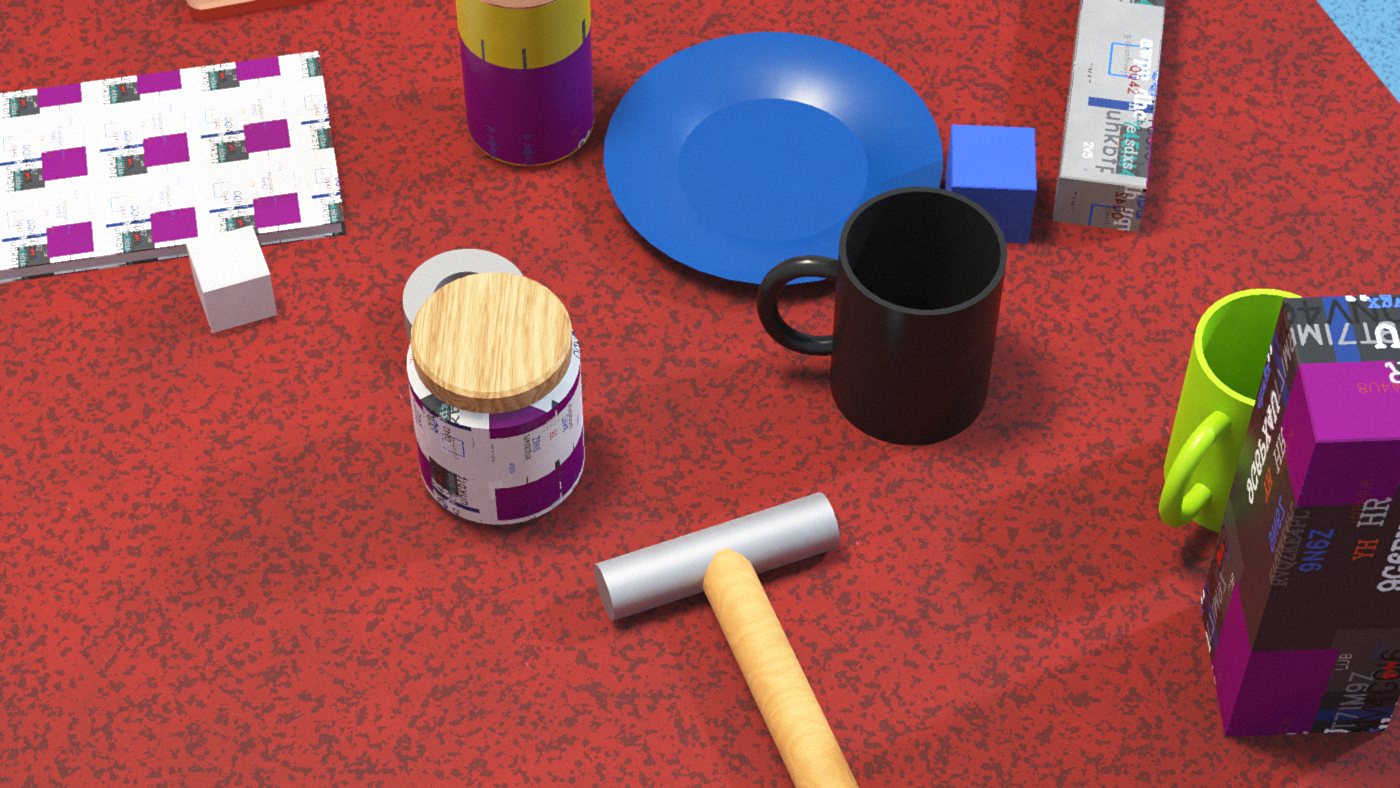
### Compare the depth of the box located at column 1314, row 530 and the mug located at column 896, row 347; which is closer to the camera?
the box

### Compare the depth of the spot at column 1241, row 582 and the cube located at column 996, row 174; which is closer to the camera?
the spot at column 1241, row 582

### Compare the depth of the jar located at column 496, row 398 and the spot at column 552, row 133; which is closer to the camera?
the jar located at column 496, row 398

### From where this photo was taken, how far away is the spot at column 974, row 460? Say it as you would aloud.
one hundred thirty-one centimetres

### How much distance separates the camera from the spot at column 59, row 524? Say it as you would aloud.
one hundred twenty-eight centimetres

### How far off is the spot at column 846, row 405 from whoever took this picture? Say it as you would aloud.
one hundred thirty-one centimetres

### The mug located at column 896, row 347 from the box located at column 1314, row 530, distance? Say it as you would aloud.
twenty-four centimetres

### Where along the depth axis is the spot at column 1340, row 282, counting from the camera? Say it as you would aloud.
one hundred thirty-eight centimetres

